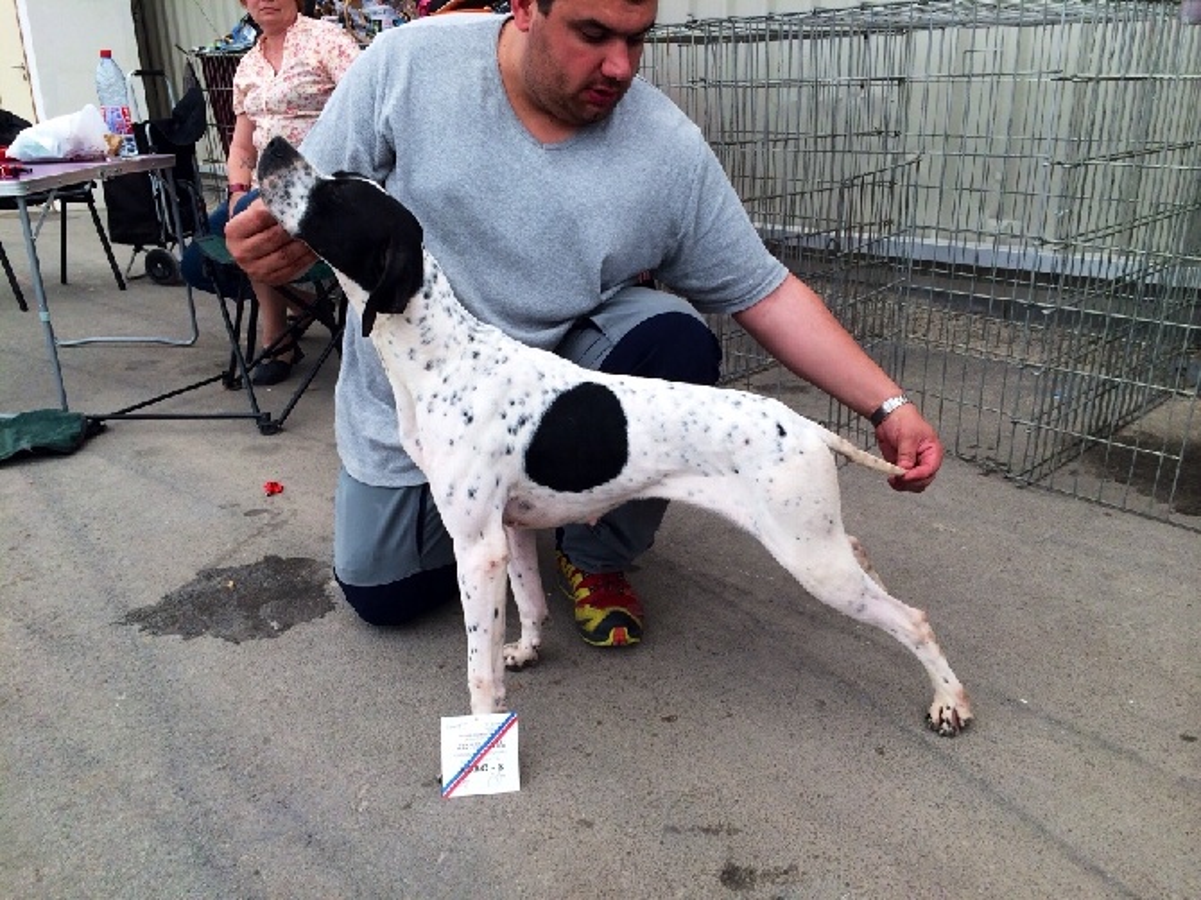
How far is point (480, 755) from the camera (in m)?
1.979
